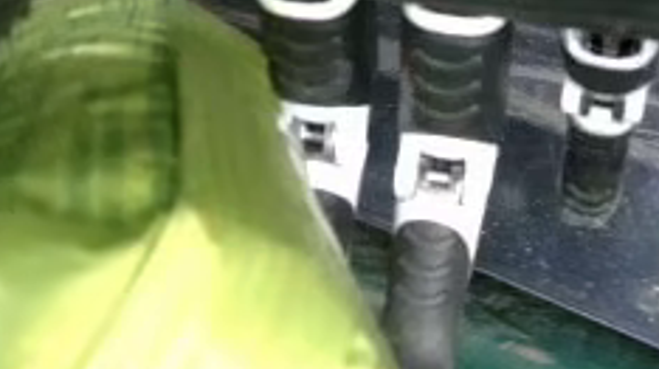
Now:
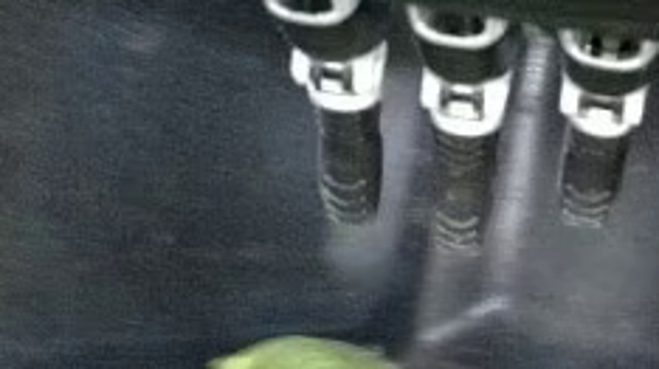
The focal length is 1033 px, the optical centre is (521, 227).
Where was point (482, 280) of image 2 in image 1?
out of view
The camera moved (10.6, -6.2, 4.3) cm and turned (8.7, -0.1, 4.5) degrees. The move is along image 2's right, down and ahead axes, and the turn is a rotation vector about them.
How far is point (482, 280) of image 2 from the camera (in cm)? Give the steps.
Match in image 1: out of view, so can't triangulate
Depth by eye ≈ 49.9 cm
